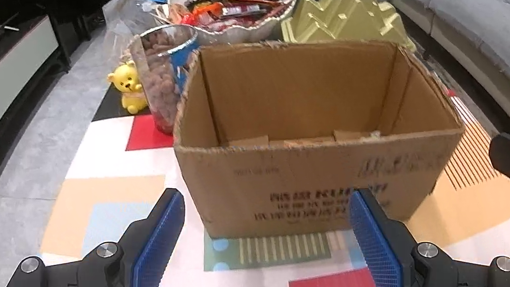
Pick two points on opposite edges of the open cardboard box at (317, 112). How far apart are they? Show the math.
True size ~ 20.1 cm
Edges: (315, 44), (322, 233)
Apparent size = sqrt((322 - 315)**2 + (233 - 44)**2) = 189 px
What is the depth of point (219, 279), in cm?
25.9
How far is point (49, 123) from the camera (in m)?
1.094
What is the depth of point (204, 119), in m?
0.305
